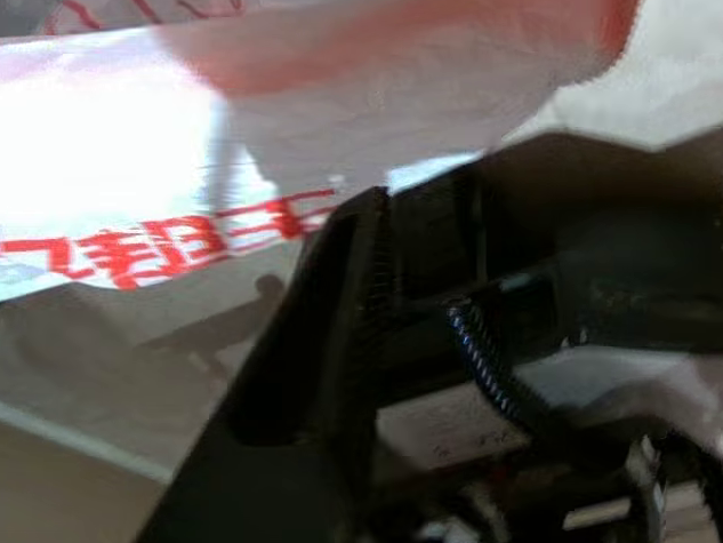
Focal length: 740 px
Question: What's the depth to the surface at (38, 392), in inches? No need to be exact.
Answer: 39 in from the camera.

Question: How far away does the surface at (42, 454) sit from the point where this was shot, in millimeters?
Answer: Its depth is about 1033 mm.

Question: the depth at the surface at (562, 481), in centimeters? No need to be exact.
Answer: Close to 58 cm.

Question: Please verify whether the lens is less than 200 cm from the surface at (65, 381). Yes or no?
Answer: yes

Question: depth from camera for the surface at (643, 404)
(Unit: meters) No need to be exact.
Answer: 0.48 m or so.

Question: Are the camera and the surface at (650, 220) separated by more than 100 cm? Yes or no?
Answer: no

